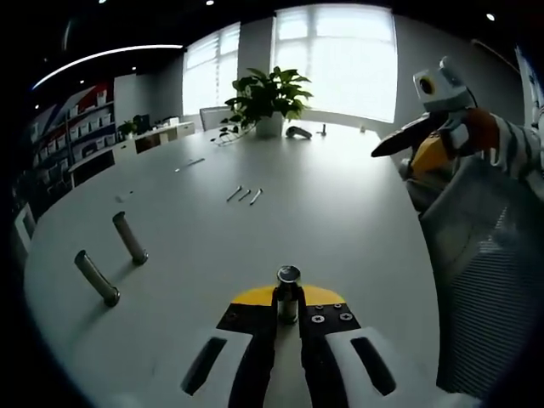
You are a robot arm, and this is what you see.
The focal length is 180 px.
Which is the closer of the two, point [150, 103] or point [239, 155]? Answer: point [239, 155]
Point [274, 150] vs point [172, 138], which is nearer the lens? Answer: point [274, 150]
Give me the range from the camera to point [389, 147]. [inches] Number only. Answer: 8.9
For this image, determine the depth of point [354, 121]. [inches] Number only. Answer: 81.4
